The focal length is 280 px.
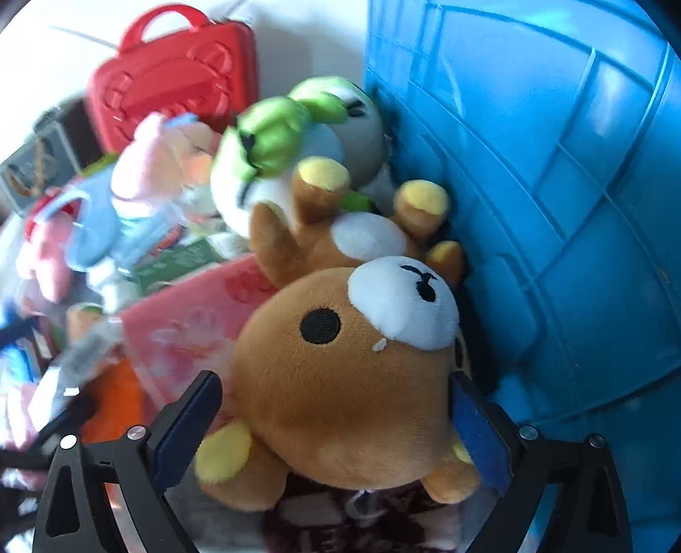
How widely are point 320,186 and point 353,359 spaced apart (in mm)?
97

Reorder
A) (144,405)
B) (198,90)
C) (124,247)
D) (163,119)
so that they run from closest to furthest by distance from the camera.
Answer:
(144,405), (163,119), (124,247), (198,90)

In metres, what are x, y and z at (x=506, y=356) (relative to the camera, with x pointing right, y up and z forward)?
(0.082, -0.038, 0.116)

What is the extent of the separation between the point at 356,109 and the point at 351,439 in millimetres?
224

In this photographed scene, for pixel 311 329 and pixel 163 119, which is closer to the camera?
pixel 311 329

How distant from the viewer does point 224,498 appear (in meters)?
0.072

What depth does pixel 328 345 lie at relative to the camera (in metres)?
0.094

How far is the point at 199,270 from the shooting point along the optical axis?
0.203 m

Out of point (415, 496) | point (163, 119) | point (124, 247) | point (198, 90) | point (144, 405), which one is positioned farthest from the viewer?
point (198, 90)

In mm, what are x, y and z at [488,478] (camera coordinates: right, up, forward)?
(46, -60, 59)

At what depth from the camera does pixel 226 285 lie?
0.503 feet

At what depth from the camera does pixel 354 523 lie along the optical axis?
0.113m

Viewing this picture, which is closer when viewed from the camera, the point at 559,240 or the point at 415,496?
the point at 559,240

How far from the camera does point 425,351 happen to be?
0.095 m

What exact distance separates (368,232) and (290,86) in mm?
556

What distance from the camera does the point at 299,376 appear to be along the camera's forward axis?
90 mm

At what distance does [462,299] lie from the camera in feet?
0.517

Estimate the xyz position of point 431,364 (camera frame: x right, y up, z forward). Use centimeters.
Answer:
(3.3, -3.1, 9.4)

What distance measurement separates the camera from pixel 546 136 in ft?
0.254

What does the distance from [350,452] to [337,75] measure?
2.236ft

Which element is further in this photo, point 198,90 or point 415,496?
point 198,90

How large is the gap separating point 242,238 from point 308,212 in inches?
3.51

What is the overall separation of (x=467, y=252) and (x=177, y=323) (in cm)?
16.4
